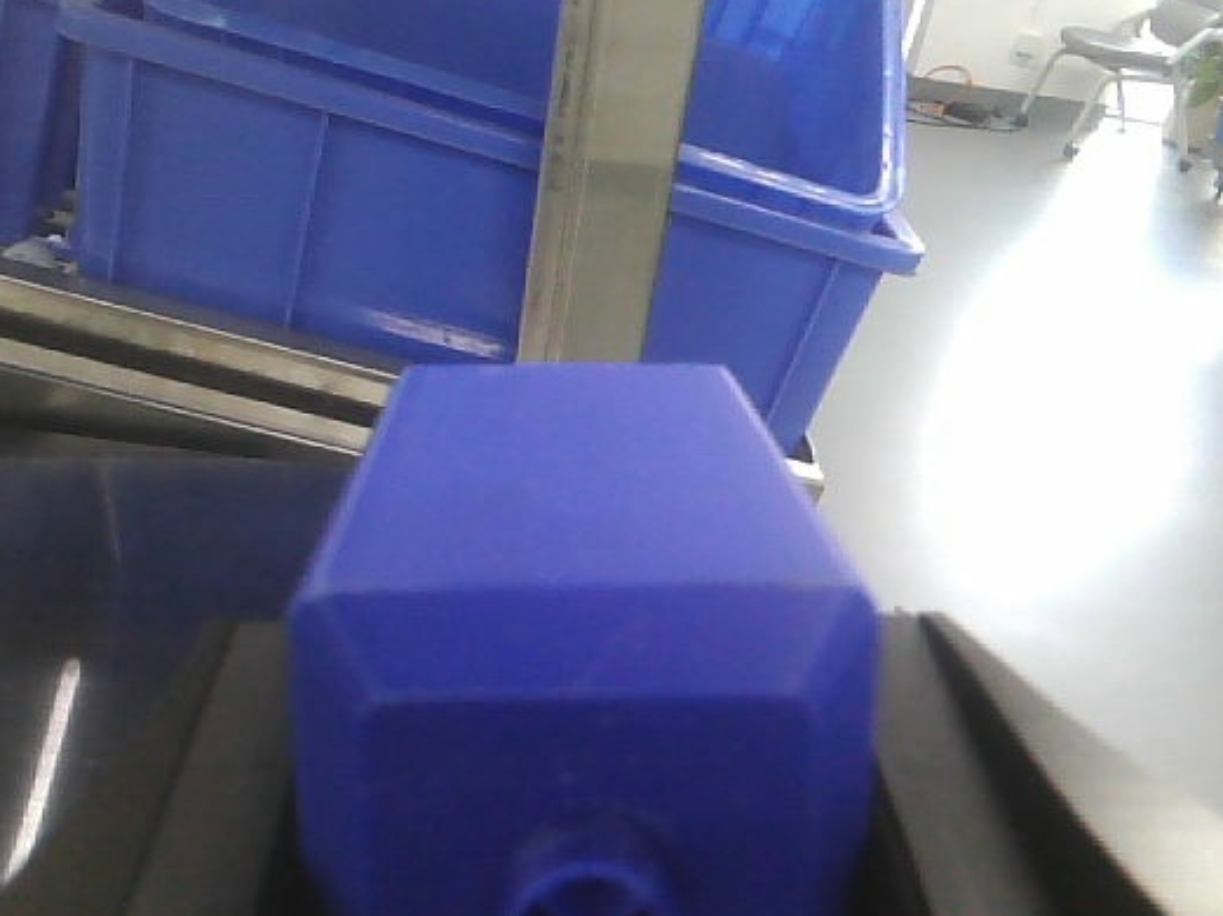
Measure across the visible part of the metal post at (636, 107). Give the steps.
Real size ≈ 6.1 cm
Opposite edges: (552, 97), (683, 113)
Size in the image = √((683 - 552)² + (113 - 97)²) = 132 px
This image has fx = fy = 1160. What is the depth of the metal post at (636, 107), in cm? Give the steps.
Distance from the camera = focal length × real size / size in the image = 1160 × 6.1 / 132 = 53.6 cm
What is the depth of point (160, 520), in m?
0.57
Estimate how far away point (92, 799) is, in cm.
8.4
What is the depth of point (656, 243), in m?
0.56
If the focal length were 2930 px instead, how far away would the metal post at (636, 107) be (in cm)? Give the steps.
Distance from the camera = focal length × real size / size in the image = 2930 × 6.1 / 132 = 135.4 cm
